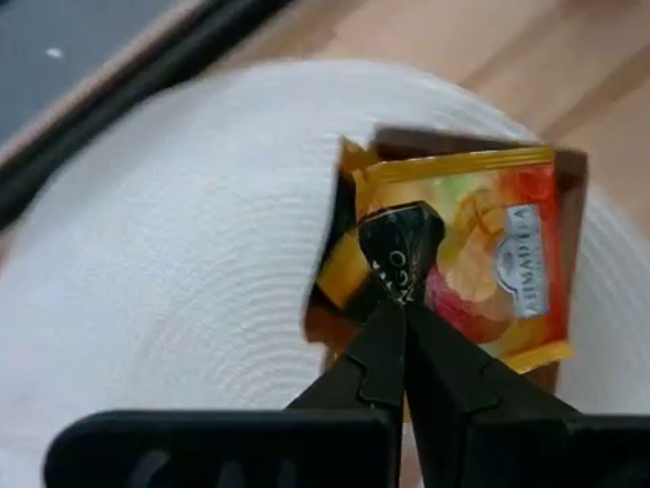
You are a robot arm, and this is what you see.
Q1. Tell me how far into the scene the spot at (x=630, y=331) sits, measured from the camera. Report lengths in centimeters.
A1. 17.4 centimeters

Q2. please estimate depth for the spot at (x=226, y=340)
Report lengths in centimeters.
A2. 22.2 centimeters

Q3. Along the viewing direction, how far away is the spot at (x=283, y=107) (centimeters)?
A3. 22.6 centimeters

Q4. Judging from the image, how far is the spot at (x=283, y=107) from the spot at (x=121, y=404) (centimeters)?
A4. 17.2 centimeters

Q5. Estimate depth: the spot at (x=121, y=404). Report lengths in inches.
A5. 9.2 inches

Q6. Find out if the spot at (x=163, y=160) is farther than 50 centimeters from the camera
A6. no

